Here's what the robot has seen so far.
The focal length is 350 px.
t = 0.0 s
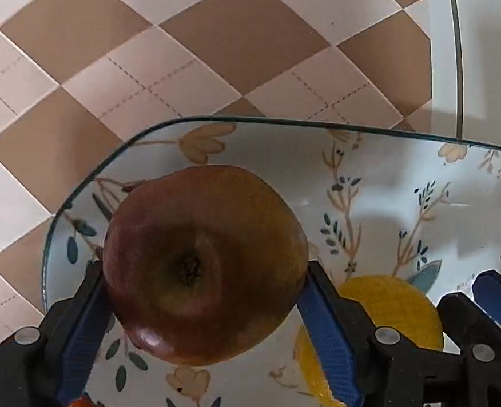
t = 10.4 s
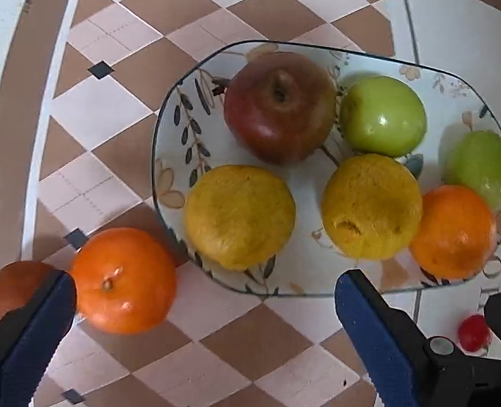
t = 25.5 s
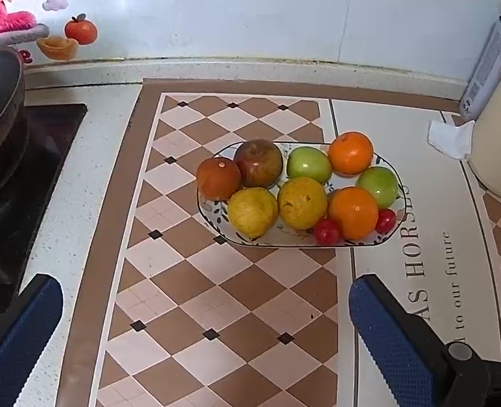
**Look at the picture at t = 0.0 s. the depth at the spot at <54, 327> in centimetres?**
7.4

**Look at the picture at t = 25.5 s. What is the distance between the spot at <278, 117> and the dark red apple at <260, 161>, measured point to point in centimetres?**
15.6

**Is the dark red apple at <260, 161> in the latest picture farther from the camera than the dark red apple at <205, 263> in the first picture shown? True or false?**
True.

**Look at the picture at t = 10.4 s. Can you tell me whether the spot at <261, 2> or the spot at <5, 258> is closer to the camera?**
spot at <5, 258>

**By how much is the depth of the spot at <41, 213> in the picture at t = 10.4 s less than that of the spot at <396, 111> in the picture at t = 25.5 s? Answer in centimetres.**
36.3

